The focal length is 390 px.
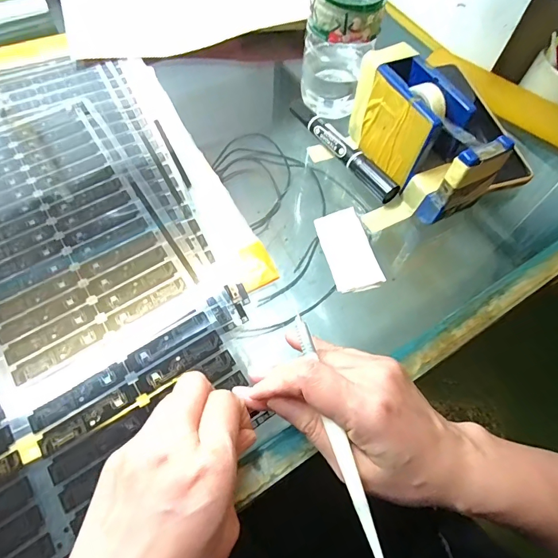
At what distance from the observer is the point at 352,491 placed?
0.682 feet

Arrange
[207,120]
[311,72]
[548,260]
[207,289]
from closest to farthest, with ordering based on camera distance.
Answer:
[207,289] < [548,260] < [311,72] < [207,120]

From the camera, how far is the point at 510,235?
53.0 cm

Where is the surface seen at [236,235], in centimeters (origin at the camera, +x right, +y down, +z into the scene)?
(-3.4, -3.6, 31.3)

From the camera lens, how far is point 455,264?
53.1 centimetres

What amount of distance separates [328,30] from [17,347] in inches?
13.17

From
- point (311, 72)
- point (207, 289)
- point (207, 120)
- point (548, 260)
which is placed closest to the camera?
point (207, 289)

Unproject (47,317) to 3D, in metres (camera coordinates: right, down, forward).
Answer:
(-0.162, 0.026, 0.275)

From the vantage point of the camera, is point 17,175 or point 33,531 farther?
point 17,175

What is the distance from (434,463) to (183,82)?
23.73 inches

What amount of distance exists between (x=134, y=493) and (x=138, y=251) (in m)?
0.176

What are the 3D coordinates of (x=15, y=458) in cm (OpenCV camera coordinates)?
(-15.5, 10.5, 23.5)

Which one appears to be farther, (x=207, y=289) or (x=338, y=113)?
(x=338, y=113)

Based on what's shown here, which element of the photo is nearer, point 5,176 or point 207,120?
point 5,176

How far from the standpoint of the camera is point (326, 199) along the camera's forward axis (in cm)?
56.0

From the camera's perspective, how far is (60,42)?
1.368ft

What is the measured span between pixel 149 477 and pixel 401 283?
0.392m

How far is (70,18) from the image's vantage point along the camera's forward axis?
42.1 cm

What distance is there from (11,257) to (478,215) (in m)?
0.558

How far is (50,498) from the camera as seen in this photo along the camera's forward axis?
0.744ft

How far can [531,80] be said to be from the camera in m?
0.424

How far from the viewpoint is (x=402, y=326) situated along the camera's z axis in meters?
0.475

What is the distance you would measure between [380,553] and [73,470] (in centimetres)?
17.7
